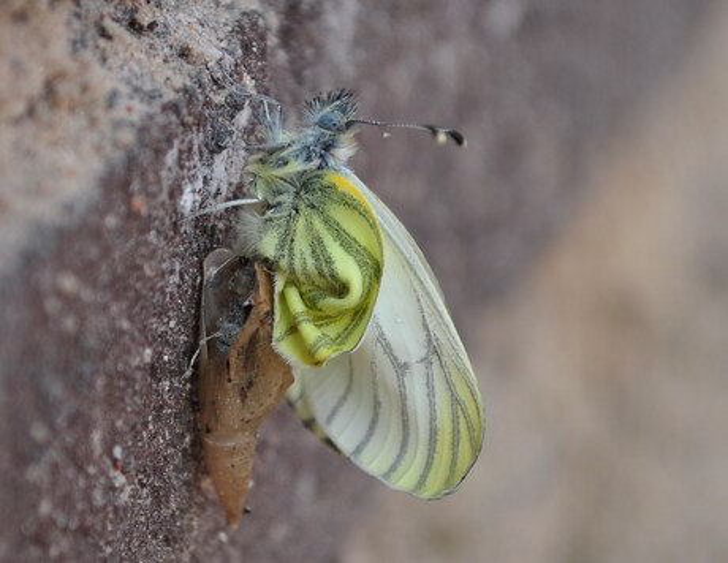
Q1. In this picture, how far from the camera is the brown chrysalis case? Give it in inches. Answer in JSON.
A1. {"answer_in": 4.5}

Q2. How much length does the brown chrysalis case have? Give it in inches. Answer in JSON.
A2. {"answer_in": 0.7}

